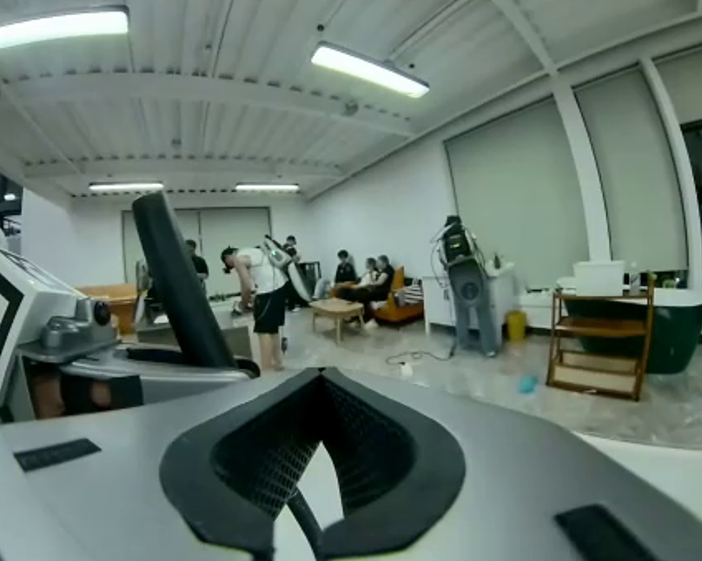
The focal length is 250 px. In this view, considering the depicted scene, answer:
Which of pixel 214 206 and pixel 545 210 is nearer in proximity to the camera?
pixel 545 210

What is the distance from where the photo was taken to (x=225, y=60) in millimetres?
1443

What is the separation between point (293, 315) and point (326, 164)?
9.555 ft

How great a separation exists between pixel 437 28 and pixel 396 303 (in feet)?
9.942

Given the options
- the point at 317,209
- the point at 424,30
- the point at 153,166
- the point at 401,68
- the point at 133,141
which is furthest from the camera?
the point at 317,209

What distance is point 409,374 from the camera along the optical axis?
216.3 centimetres

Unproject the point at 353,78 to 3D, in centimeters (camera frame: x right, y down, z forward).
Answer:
(6.4, -197.9, 200.4)

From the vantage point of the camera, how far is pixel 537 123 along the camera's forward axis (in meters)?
2.135

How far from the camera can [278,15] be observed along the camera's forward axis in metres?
1.132

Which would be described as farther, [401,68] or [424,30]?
[401,68]

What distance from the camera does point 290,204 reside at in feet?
17.050

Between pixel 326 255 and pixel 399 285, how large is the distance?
225.6cm

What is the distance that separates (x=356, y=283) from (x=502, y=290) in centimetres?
246.4

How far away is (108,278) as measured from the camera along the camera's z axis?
3.667m

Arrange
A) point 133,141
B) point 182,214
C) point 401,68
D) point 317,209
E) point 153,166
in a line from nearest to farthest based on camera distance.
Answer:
point 401,68 < point 133,141 < point 153,166 < point 182,214 < point 317,209

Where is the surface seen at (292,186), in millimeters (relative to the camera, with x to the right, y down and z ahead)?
(-1086, -1748, 4347)

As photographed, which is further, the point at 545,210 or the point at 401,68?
the point at 545,210

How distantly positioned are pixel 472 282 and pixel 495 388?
37.40 inches

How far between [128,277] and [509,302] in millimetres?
6244

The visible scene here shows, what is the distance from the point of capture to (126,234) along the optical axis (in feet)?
12.338

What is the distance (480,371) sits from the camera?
2.038 metres

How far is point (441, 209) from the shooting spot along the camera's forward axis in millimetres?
3270

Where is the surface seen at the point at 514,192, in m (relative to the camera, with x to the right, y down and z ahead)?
(1.930, -0.966, 2.574)
